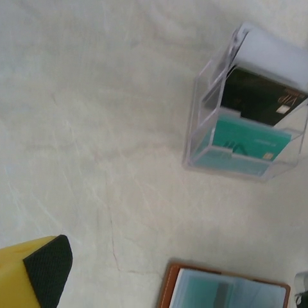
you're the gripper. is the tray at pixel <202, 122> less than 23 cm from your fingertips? Yes
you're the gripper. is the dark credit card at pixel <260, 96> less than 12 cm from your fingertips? No
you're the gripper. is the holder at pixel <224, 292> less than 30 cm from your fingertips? Yes
